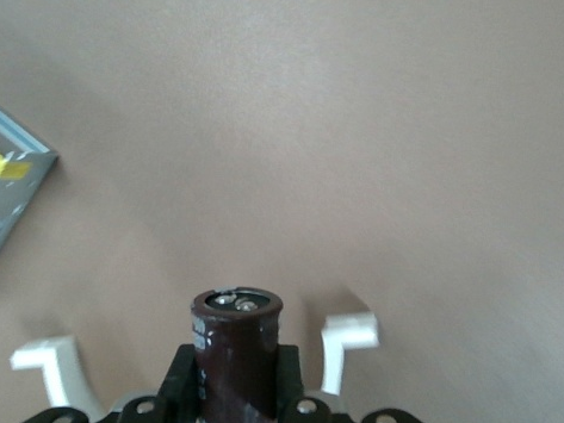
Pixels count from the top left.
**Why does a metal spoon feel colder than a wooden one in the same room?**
Metal conducts heat away from your hand faster than wood does, so it feels colder even at the same temperature.

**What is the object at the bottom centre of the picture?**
It is a dark brown cylinder with two metal terminals on its end, which looks like an electrolytic capacitor.

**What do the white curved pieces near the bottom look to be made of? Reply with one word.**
Plastic

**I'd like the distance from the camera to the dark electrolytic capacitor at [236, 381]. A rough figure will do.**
Estimated at 14cm.

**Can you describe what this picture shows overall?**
A dark brown cylinder with two metal terminals on its end is at the bottom of the view, between black gripper parts with white curved pieces on either side. Behind it is a plain beige-grey surface. The corner of a grey object with a yellow patch pokes in at the left edge.

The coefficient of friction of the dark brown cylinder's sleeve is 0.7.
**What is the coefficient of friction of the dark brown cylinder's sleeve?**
The coefficient of friction of the cylinder's sleeve is 0.7.

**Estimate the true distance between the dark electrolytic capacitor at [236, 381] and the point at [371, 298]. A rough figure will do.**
Close to 12cm.

